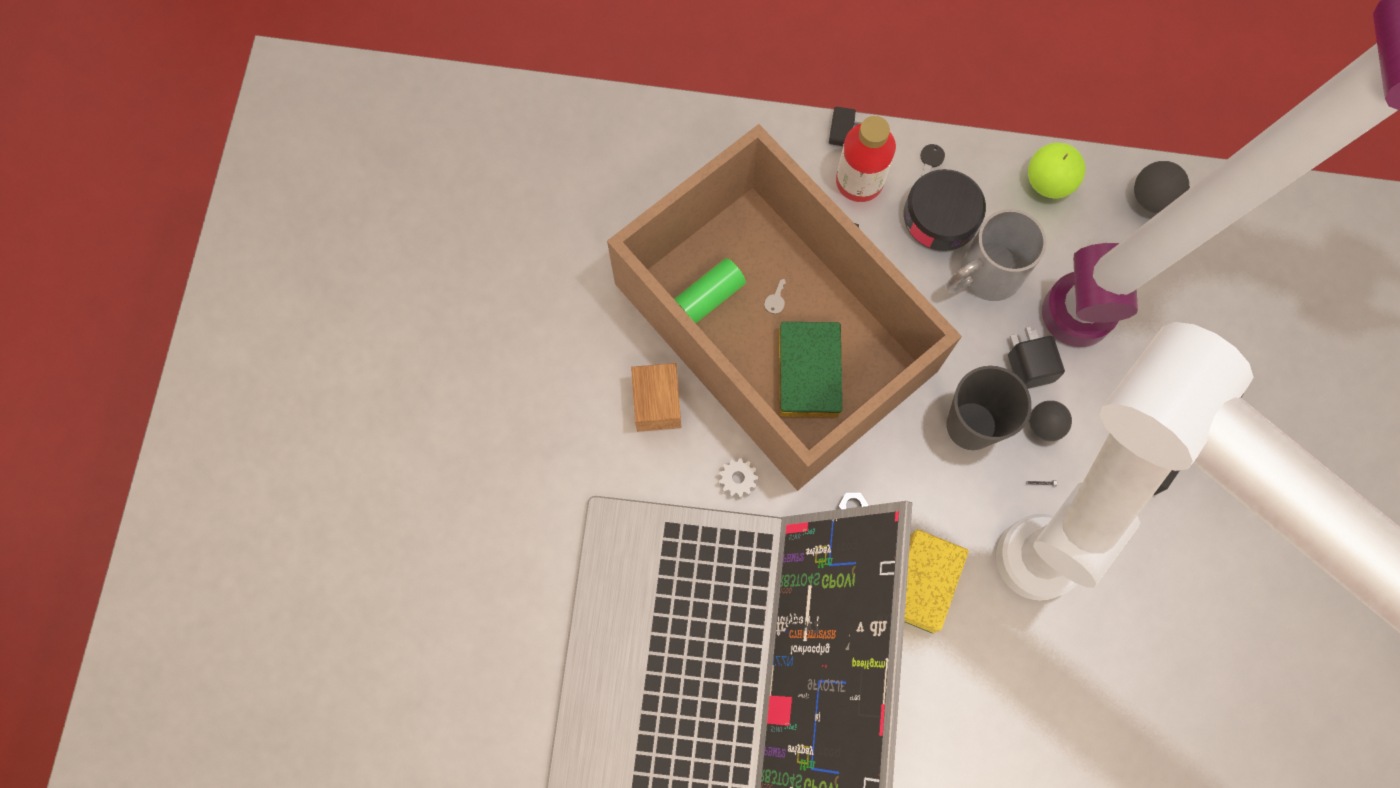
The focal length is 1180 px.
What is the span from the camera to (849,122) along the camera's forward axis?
132.4 cm

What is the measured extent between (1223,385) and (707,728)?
2.050ft

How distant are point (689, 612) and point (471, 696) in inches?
9.08

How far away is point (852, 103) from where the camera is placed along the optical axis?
2.24 metres

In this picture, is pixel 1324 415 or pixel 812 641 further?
pixel 1324 415

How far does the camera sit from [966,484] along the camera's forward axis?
122.7cm

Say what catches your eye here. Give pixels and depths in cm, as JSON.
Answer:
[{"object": "cylinder", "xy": [711, 290], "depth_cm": 124.5}, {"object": "key", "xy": [775, 300], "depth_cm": 127.5}]

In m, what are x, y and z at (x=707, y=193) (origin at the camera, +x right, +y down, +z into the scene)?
(0.008, -0.209, 1.229)

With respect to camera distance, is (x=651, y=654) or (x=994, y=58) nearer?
(x=651, y=654)

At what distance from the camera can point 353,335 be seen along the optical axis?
1.27 m

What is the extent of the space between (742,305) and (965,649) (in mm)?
425

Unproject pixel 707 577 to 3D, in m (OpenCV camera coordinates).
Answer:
(0.008, 0.185, 1.188)

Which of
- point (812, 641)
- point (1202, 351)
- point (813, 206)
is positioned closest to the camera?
point (1202, 351)

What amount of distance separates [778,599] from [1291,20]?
5.914ft

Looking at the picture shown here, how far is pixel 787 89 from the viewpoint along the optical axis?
224.7cm

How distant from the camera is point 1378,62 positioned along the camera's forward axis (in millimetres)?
784

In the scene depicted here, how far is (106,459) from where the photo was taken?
204.9 centimetres

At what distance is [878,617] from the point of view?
104.7 cm
